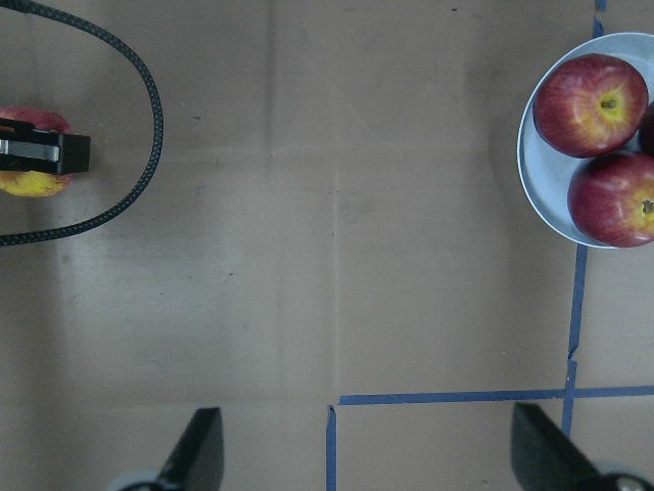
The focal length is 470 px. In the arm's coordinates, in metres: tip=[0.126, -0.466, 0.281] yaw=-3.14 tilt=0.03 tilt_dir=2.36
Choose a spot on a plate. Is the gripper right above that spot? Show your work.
Plate: pixel (546, 169)
Where the gripper would land: (336, 272)
Offset right in the picture ≈ 0.190 m
Offset up in the picture ≈ 0.093 m
Picture right, in the arm's axes = (cos(yaw), sin(yaw)) = (cos(-3.14), sin(-3.14)) = (-1.000, -0.002)
Picture up, in the arm's axes = (-sin(yaw), cos(yaw)) = (0.002, -1.000)
Move = offset right × picture right + offset up × picture up = 0.190 × (-1.000, -0.002) + 0.093 × (0.002, -1.000) = (-0.190, -0.093) m
Goal = tip + move = (0.126, -0.466) + (-0.190, -0.093) = (-0.064, -0.559) m
Length of the move = √((-0.190)² + (-0.093)²) = 0.212 m
Lined up (within 0.02 m)? 0.212 ≥ 0.02, so no
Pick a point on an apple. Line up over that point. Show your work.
Apple: pixel (591, 101)
Where the gripper would land: (336, 272)
Offset right in the picture ≈ 0.190 m
Offset up in the picture ≈ 0.140 m
Picture right, in the arm's axes = (cos(yaw), sin(yaw)) = (cos(-3.14), sin(-3.14)) = (-1.000, -0.002)
Picture up, in the arm's axes = (-sin(yaw), cos(yaw)) = (0.002, -1.000)
Move = offset right × picture right + offset up × picture up = 0.190 × (-1.000, -0.002) + 0.140 × (0.002, -1.000) = (-0.190, -0.140) m
Goal = tip + move = (0.126, -0.466) + (-0.190, -0.140) = (-0.064, -0.606) m
Length of the move = √((-0.190)² + (-0.140)²) = 0.236 m
Lined up to begin with (within 0.02 m)? 0.236 ≥ 0.02, so no
